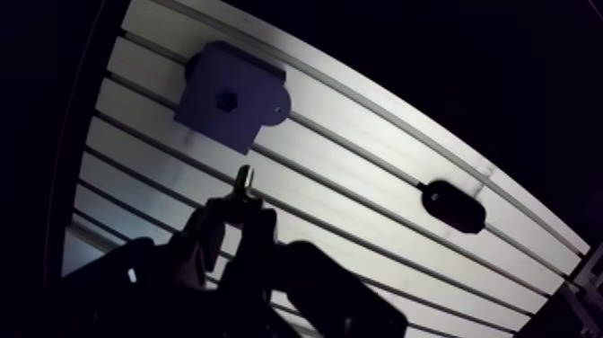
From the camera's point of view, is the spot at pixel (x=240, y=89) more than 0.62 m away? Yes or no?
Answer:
no
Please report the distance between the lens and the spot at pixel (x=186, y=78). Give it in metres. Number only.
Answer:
0.328
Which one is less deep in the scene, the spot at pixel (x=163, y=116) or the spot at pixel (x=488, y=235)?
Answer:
spot at pixel (x=163, y=116)
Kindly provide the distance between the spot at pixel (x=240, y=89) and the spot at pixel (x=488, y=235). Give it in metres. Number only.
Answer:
0.385
